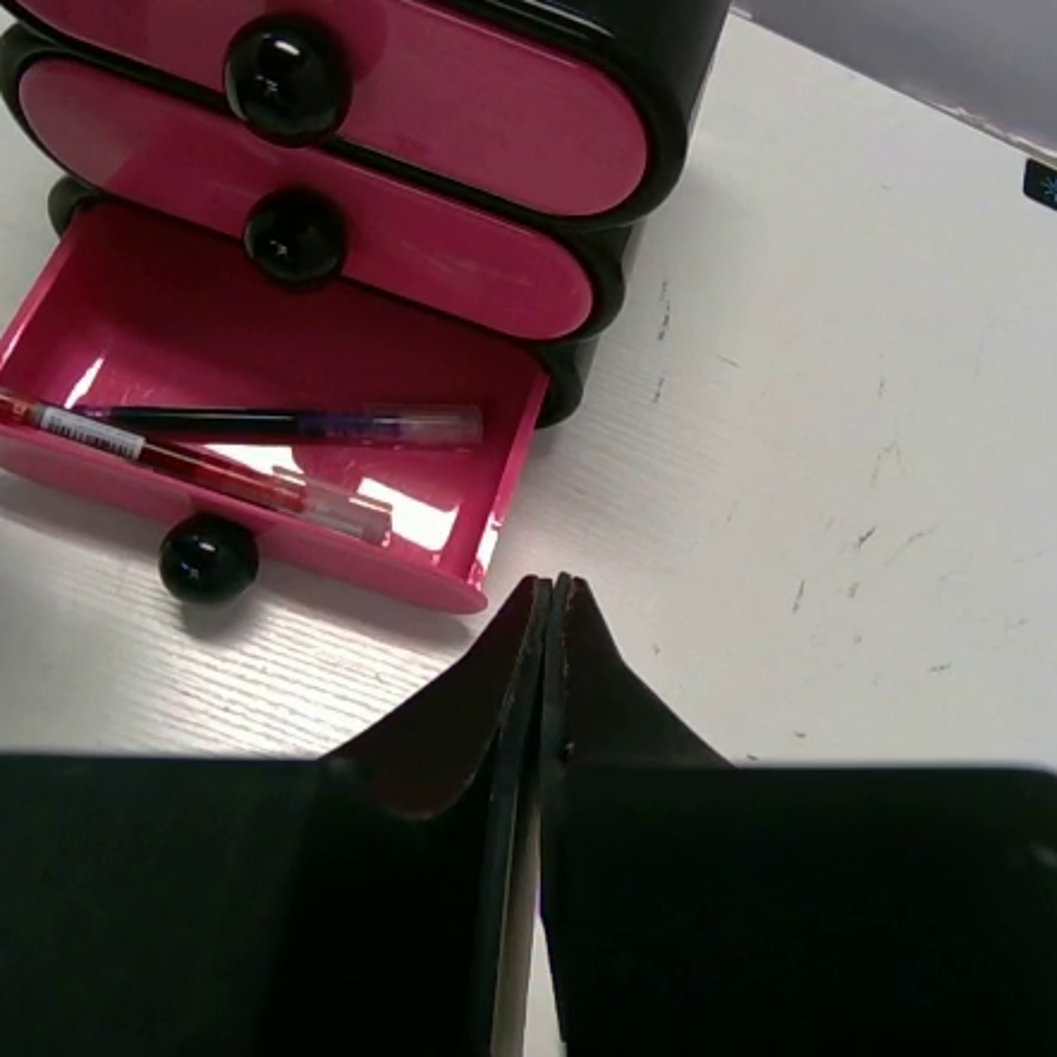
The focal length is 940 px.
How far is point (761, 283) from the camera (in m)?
0.44
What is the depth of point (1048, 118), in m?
0.56
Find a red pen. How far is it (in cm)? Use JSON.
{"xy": [335, 508], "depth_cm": 32.4}
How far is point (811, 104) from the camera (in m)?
0.51
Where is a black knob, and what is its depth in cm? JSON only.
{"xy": [288, 77], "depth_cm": 22.1}
